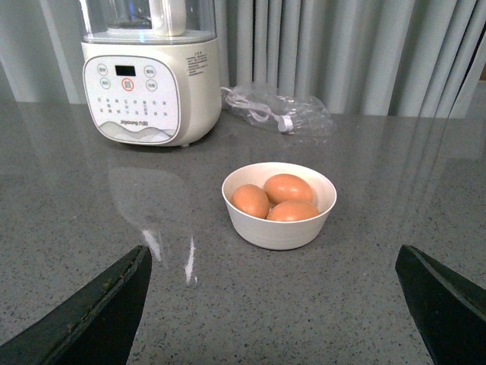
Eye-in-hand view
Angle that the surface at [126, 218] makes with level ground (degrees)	0
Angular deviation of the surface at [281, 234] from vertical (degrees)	14
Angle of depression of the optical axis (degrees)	30
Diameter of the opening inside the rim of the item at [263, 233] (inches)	4.3
